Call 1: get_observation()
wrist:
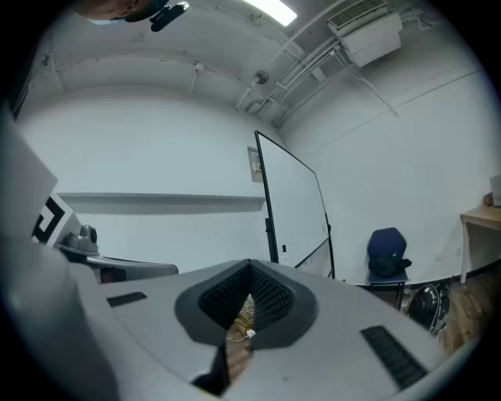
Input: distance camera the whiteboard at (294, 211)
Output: Relative to the camera, the whiteboard at (294, 211) sits at a depth of 773 mm.
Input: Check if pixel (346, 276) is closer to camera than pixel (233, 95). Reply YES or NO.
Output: YES.
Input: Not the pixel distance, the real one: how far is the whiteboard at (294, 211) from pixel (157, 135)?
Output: Measured point to point, the whiteboard at (294, 211) and pixel (157, 135) are 1440 mm apart.
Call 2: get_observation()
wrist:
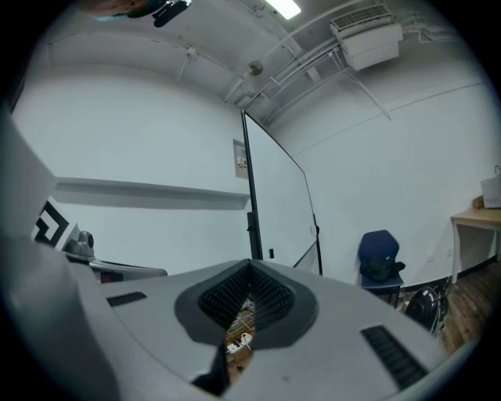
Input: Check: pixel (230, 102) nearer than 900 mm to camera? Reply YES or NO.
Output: NO.
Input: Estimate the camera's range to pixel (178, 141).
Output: The distance from the camera to pixel (178, 141) is 931 mm.
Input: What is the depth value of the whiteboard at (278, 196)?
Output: Judging by eye, the whiteboard at (278, 196) is 629 mm from the camera.
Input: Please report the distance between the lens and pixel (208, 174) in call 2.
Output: From where the picture was taken, pixel (208, 174) in call 2 is about 1084 mm away.
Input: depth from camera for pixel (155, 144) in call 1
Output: The scene depth at pixel (155, 144) in call 1 is 897 mm.
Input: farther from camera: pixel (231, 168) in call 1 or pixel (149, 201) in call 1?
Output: In terms of distance to the camera, between pixel (231, 168) in call 1 and pixel (149, 201) in call 1 the larger belongs to pixel (231, 168) in call 1.
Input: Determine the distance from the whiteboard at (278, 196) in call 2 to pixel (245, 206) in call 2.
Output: The estimated distance from pixel (245, 206) in call 2 to the whiteboard at (278, 196) in call 2 is 898 mm.
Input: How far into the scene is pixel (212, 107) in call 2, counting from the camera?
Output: The camera is separated from pixel (212, 107) in call 2 by 1332 mm.
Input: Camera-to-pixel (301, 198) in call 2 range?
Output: In camera coordinates, pixel (301, 198) in call 2 has a depth of 1058 mm.
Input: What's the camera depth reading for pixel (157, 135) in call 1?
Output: The z-distance from the camera to pixel (157, 135) in call 1 is 922 mm.
